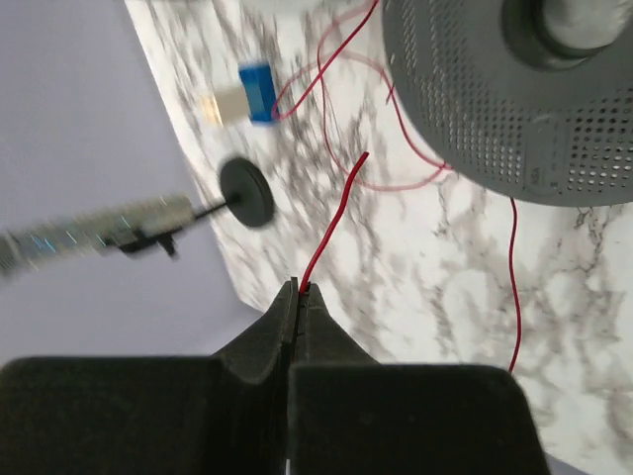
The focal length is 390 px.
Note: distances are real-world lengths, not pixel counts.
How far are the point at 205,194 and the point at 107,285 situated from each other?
224 mm

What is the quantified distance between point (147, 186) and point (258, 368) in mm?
665

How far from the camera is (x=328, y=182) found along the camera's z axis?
444 mm

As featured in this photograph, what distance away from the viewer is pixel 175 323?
740 mm

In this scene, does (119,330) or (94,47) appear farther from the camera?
(119,330)

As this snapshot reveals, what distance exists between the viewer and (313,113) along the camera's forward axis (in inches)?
16.12

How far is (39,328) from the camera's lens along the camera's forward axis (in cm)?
58.4

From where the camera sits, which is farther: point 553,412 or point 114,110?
point 114,110

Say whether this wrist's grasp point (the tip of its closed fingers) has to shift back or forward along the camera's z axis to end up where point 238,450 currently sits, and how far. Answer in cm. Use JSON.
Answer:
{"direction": "back", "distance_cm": 10.0}

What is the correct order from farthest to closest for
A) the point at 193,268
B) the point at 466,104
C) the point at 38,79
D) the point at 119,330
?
1. the point at 193,268
2. the point at 119,330
3. the point at 38,79
4. the point at 466,104

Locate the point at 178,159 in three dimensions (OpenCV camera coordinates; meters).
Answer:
(-0.251, -0.147, 0.689)

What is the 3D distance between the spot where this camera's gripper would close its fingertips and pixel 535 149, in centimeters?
15.4

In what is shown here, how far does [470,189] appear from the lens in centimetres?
32.4

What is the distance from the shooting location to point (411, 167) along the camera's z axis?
35.4 cm

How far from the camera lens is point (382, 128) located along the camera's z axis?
356 millimetres

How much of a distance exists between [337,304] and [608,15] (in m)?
0.424

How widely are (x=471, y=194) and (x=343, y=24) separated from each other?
0.182m

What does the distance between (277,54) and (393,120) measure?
0.153m

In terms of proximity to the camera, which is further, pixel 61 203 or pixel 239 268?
pixel 239 268

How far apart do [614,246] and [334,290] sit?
33.8cm

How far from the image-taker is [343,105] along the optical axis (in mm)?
375

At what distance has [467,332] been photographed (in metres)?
0.403

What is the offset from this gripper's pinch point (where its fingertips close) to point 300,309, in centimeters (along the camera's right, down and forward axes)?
(0.1, 0.1, -3.6)

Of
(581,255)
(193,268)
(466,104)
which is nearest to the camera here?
(466,104)

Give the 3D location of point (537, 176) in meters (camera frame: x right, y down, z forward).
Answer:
(0.122, -0.037, 0.215)

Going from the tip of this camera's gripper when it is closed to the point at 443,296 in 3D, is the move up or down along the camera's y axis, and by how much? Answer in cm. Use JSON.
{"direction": "down", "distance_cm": 3.8}

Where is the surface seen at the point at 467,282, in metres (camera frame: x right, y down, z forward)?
(0.143, 0.039, 0.373)
